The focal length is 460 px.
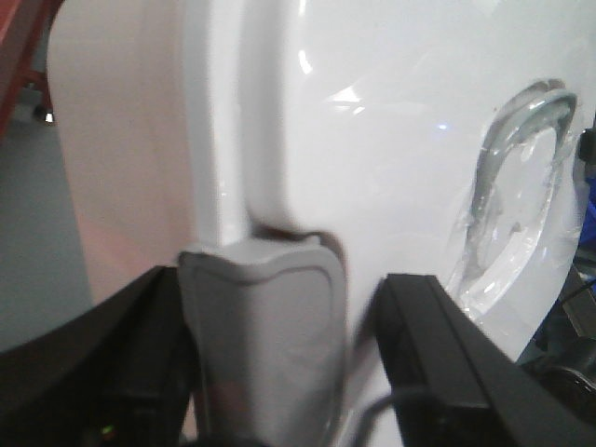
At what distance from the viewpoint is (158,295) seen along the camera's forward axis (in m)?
0.098

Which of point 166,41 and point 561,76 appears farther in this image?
point 561,76

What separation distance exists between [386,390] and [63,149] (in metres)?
0.115

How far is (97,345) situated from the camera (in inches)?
3.03

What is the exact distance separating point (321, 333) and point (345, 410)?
0.033 m

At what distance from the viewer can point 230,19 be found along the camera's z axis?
0.260 feet

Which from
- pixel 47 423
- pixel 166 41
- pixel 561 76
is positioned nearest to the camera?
pixel 47 423

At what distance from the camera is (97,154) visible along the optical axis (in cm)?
11.6

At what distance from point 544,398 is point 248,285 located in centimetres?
5.0

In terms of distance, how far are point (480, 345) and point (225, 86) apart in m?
0.065

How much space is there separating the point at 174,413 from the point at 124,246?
52 millimetres

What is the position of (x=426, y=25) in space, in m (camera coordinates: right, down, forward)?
(0.032, -0.041, 0.106)

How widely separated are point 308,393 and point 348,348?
14mm

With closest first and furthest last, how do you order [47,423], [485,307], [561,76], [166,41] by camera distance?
1. [47,423]
2. [166,41]
3. [561,76]
4. [485,307]

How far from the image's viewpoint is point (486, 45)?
5.14 inches

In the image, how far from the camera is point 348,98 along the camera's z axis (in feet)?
0.309

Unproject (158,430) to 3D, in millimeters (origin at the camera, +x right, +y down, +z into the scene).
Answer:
(-21, 38, 78)

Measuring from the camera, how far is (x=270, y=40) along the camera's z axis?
8.0cm

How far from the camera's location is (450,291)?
17.8cm

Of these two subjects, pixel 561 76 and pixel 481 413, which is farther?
pixel 561 76

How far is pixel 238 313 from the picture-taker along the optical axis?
8.6 centimetres

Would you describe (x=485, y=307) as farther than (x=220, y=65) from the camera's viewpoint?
Yes

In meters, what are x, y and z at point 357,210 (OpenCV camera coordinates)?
(0.016, 0.002, 0.104)
